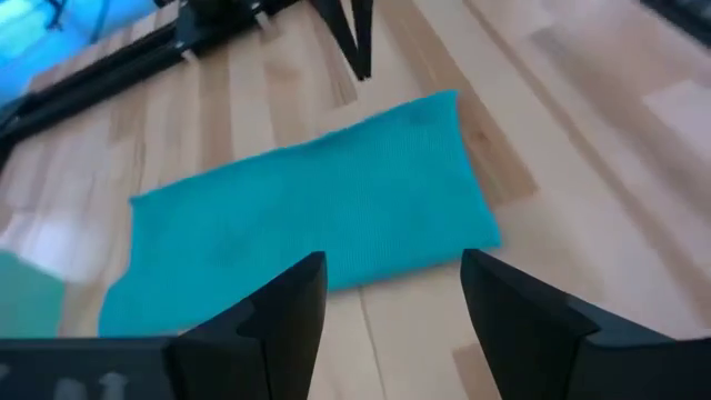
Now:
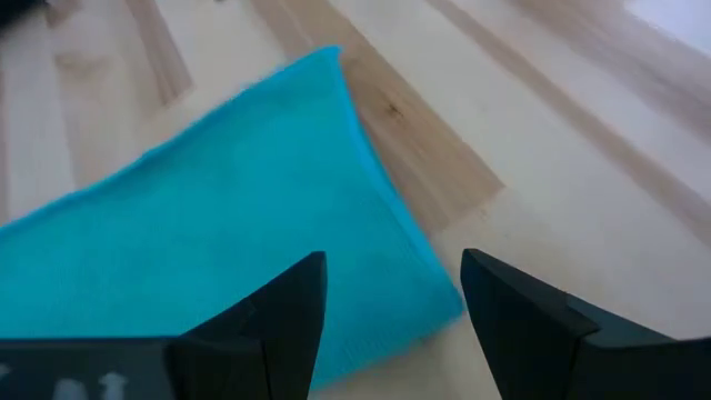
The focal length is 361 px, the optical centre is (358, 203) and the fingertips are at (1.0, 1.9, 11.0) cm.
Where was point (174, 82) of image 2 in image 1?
[345, 95]
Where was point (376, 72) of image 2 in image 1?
[476, 111]
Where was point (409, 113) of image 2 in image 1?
[492, 140]
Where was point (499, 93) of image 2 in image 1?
[550, 137]
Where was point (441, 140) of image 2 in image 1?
[508, 158]
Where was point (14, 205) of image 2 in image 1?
[237, 150]
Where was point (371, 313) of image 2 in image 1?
[448, 243]
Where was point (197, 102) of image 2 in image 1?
[359, 110]
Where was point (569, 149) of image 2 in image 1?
[584, 176]
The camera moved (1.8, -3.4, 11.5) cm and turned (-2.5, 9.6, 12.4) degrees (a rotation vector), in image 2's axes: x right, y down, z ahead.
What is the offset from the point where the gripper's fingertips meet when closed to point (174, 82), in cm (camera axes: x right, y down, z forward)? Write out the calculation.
Match in image 1: (345, 95)
Lens distortion: small
Corrected for the turn = (345, 95) rotated by (2.5, -9.6, -12.4) degrees = (257, 87)
Disparity in x = 257 − 174 = 83 px
Pixels from centre = 257 − 358 = -101 px
Depth = (focal length × move right − pixels from centre × move ahead) / disparity = (361 × 1.8 − (-101) × 11.5) / 83 = (649.8 − (-1161.5)) / 83 = 1811.3 / 83 = 21.8 cm
Right of the camera = (x − centre x) × depth / focal length = (174 − 358) × 21.8 / 361 = -11.1 cm
Down from the camera = (y − centre y) × depth / focal length = (82 − 203) × 21.8 / 361 = -7.3 cm
Offset = (right, down, depth) − fingertips = (-11.1, -7.3, 21.8) − (1.0, 1.9, 11.0) = (-12.1, -9.2, 10.8) cm
Would closing now pinch that exact spot? no
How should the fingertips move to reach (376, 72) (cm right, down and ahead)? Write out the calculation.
Match in image 1: (476, 111)
Lens distortion: small, but the point shifts too little to triangulate reliably
Depth by eye ≈ 17.4 cm
Right of the camera = (x − centre x) × depth / focal length = (376 − 358) × 17.4 / 361 = 0.9 cm
Down from the camera = (y − centre y) × depth / focal length = (72 − 203) × 17.4 / 361 = -6.3 cm
Offset = (right, down, depth) − fingertips = (0.9, -6.3, 17.4) − (1.0, 1.9, 11.0) = (-0.1, -8.2, 6.4) cm
Would closing now pinch that exact spot? no
